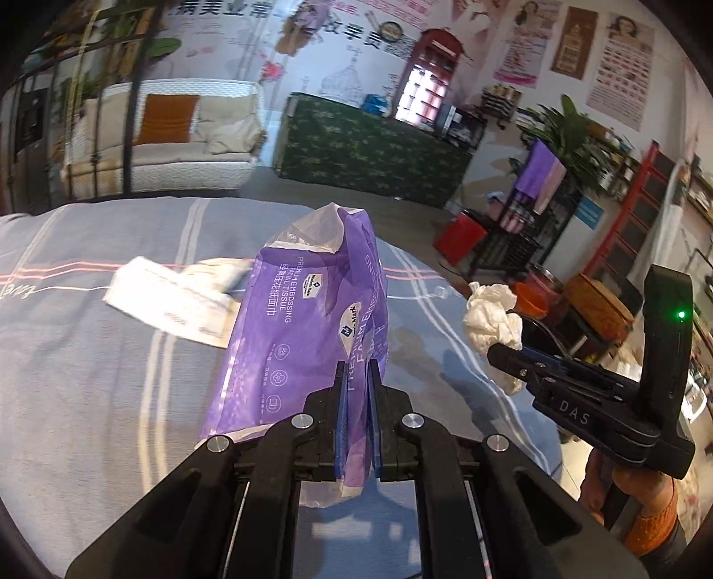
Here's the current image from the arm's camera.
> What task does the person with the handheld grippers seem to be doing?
They seem to be clearing used packaging and crumpled paper off a cloth-covered table.
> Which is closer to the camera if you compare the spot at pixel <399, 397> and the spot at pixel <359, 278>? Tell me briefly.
The spot at pixel <399, 397> is nearer the lens.
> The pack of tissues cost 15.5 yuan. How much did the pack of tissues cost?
15.5 yuan
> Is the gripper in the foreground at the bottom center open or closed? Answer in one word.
Closed
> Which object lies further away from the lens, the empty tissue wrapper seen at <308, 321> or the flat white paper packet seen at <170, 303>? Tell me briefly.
The flat white paper packet is farther.
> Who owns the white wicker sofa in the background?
The photo can't tell me who owns the sofa.
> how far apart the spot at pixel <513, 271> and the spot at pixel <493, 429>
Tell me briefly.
Approximately 205.0 centimeters.
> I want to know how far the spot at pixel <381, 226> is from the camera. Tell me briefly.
About 186.1 centimeters from the camera.
